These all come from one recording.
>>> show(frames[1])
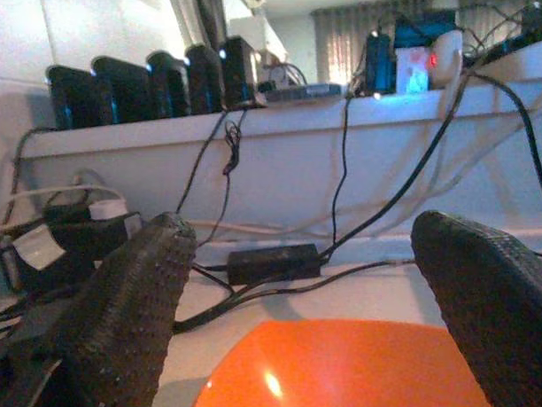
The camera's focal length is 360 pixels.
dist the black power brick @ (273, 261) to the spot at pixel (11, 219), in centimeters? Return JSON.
{"value_cm": 41.1}
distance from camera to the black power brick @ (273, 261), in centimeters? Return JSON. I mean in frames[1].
{"value_cm": 50.7}
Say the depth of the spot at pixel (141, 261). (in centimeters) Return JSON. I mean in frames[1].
{"value_cm": 7.2}
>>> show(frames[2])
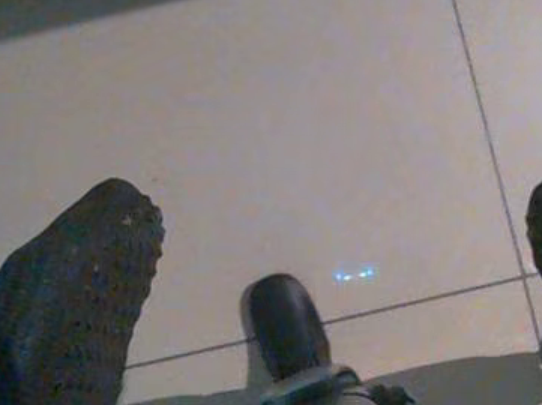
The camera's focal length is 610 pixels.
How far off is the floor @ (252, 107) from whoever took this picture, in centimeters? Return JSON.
{"value_cm": 66.8}
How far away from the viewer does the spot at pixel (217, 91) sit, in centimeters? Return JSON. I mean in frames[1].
{"value_cm": 58.5}
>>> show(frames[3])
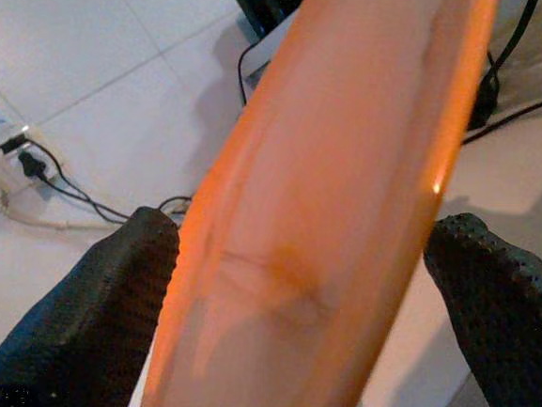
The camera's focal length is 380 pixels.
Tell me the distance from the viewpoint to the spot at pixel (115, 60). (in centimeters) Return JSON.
{"value_cm": 72.6}
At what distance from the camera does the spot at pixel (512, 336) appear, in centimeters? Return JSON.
{"value_cm": 6.8}
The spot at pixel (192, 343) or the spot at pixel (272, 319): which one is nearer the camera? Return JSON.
{"value": "spot at pixel (272, 319)"}
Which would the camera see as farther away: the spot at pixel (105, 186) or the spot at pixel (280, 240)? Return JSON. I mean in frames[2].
{"value": "spot at pixel (280, 240)"}
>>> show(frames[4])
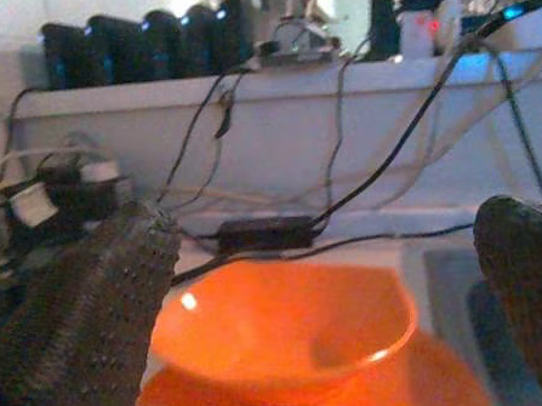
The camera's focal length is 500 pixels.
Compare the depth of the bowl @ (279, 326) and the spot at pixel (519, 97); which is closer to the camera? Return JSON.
{"value": "bowl @ (279, 326)"}
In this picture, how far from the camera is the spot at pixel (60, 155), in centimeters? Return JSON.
{"value_cm": 77.0}
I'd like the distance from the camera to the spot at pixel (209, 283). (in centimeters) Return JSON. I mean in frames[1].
{"value_cm": 51.9}
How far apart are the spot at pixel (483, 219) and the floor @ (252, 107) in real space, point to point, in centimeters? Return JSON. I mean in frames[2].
{"value_cm": 28.1}
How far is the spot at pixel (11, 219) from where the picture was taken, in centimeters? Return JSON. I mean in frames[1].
{"value_cm": 54.8}
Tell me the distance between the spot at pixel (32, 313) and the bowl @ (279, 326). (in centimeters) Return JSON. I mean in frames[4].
{"value_cm": 37.2}
